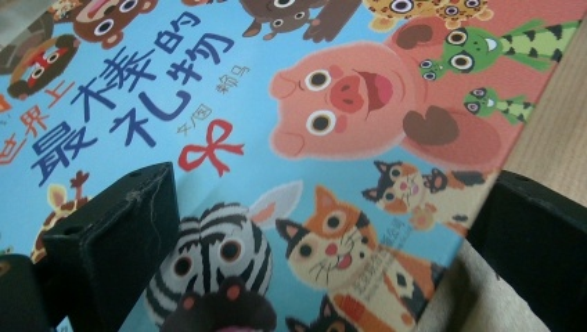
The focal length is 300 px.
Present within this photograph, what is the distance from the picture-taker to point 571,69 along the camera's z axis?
13.8 cm
